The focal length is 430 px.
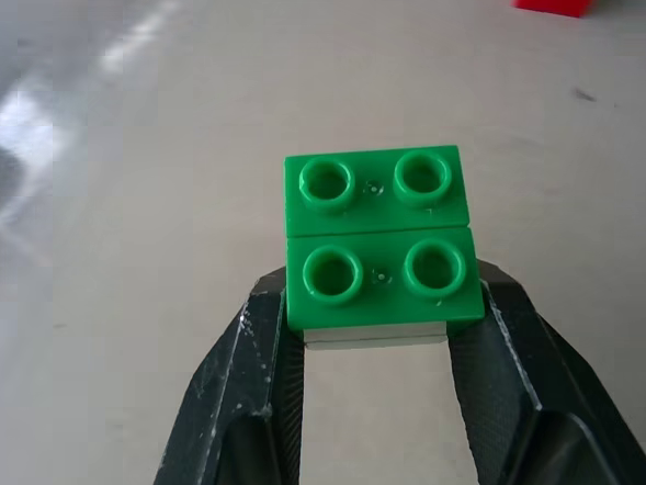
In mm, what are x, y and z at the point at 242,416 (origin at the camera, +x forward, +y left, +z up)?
(59, 11, -24)

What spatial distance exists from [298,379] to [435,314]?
0.087 ft

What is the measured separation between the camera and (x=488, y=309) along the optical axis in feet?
0.236

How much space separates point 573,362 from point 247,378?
0.157 ft

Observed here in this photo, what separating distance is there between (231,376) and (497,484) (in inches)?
1.74

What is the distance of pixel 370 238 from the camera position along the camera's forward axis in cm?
7.8

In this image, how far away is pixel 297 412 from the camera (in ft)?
0.244

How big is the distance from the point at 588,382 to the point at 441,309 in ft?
0.077

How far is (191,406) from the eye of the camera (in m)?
0.062

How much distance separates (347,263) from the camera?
76mm

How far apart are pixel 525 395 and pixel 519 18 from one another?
0.171 m

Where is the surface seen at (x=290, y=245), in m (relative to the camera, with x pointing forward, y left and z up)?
(0.079, 0.006, -0.001)

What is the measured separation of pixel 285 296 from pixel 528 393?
42 millimetres

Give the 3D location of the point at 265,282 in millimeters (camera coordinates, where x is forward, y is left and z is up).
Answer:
(85, 11, -8)

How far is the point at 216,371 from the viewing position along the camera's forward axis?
2.60 inches

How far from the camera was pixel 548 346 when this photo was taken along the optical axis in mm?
63

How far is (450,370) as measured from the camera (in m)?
0.087

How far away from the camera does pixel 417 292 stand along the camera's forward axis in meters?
0.072
